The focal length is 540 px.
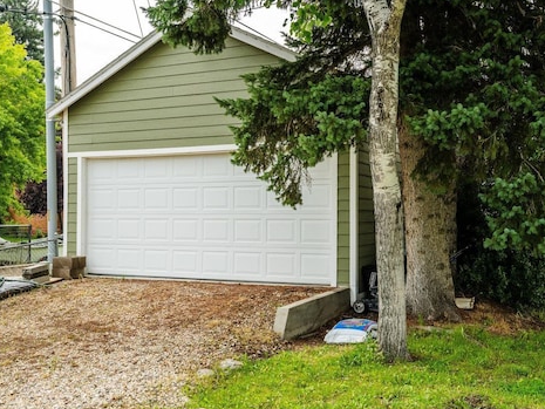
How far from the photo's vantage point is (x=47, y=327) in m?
6.36

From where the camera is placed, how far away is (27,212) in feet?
86.0

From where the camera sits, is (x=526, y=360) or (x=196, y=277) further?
(x=196, y=277)

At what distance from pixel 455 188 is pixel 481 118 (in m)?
2.14

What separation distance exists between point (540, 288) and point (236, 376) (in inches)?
175

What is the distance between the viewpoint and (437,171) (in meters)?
4.99

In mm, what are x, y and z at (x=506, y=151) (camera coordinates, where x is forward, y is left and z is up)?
(4676, -2044, 459)

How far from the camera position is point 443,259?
633 centimetres

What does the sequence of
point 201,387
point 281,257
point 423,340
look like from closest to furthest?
point 201,387, point 423,340, point 281,257

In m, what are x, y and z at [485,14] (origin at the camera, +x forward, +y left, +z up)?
(5.08, -2.01, 1.78)

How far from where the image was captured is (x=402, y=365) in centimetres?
452

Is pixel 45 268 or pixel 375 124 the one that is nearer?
pixel 375 124

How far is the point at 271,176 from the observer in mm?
6108

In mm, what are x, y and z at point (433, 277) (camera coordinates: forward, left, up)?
(6273, -1884, -853)

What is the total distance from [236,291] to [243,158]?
2.33 m

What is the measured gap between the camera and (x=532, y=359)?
4817mm

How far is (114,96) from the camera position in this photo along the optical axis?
9003mm

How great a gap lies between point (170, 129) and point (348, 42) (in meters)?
3.48

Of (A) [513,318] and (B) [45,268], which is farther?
(B) [45,268]

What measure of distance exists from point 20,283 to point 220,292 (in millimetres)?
3188

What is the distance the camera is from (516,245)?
441 centimetres

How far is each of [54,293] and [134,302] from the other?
5.00 ft

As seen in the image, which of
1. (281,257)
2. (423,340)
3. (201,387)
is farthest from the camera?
(281,257)
